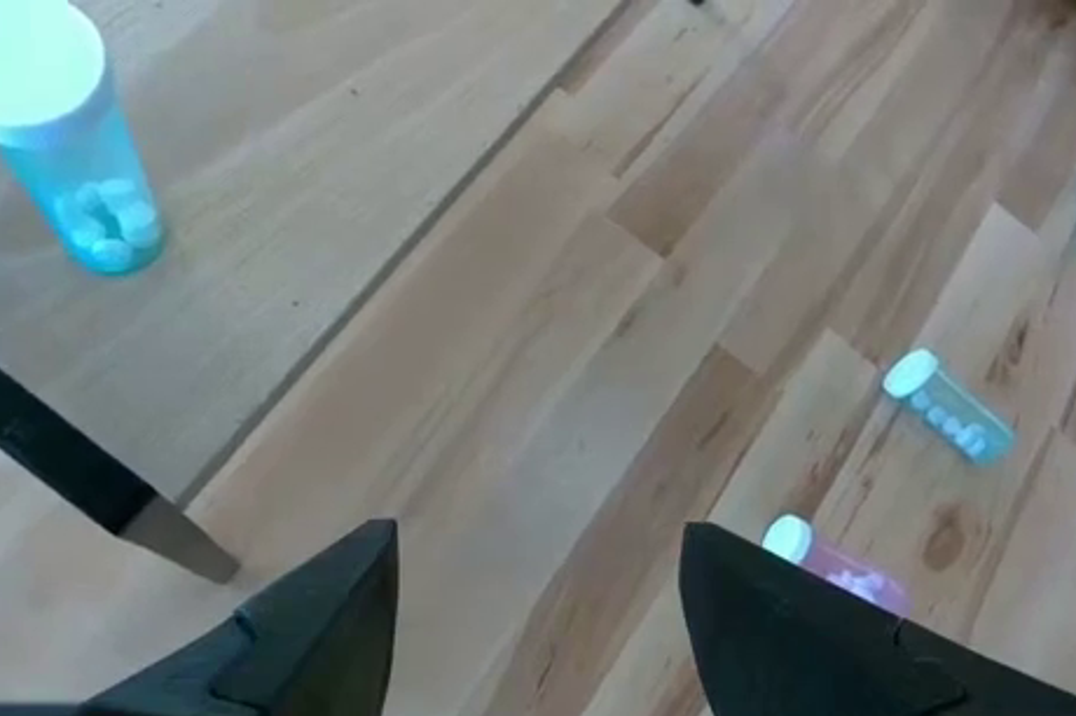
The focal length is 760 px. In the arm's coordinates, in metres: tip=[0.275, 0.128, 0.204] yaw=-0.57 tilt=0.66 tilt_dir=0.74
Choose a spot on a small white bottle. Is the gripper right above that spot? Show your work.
Small white bottle: at (19, 62)
Spot straight below the gripper: (408, 617)
Error right in the picture ≈ -0.087 m
Error up in the picture ≈ 0.080 m
Picture right, in the arm's axes = (cos(yaw), sin(yaw)) = (cos(-0.57), sin(-0.57)) = (0.842, -0.540)
Picture up, in the arm's axes = (-sin(yaw), cos(yaw)) = (0.540, 0.842)
Move = error right * picture right + error up * picture up = -0.087 * (0.842, -0.540) + 0.080 * (0.540, 0.842) = (-0.030, 0.114) m
Goal = tip + move = (0.275, 0.128) + (-0.030, 0.114) = (0.245, 0.242) m
Distance to move = sqrt((-0.030)^2 + 0.114^2) = 0.118 m
Lined up (within 0.02 m)? 0.118 >= 0.02, so no
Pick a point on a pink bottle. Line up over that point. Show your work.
Pink bottle: at (798, 537)
Spot straight below the gripper: (408, 617)
Error right in the picture ≈ 0.172 m
Error up in the picture ≈ 0.035 m
Picture right, in the arm's axes = (cos(yaw), sin(yaw)) = (cos(-0.57), sin(-0.57)) = (0.842, -0.540)
Picture up, in the arm's axes = (-sin(yaw), cos(yaw)) = (0.540, 0.842)
Move = error right * picture right + error up * picture up = 0.172 * (0.842, -0.540) + 0.035 * (0.540, 0.842) = (0.164, -0.063) m
Goal = tip + move = (0.275, 0.128) + (0.164, -0.063) = (0.439, 0.065) m
Distance to move = sqrt(0.164^2 + (-0.063)^2) = 0.176 m
Lined up to begin with (within 0.02 m)? 0.176 >= 0.02, so no
